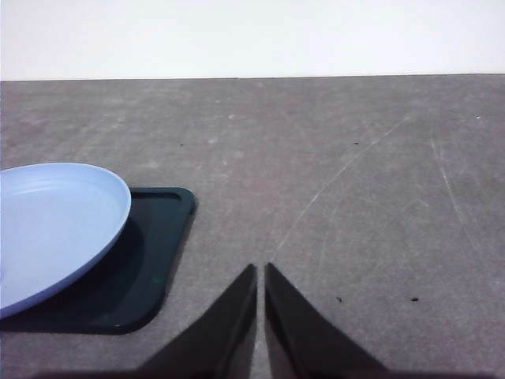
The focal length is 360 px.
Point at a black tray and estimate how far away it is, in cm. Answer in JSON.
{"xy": [120, 295], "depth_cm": 26.0}
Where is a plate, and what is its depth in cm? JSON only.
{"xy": [64, 211], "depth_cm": 33.8}
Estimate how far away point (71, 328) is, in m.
0.239
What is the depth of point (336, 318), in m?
0.245
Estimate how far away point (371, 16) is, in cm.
64.4
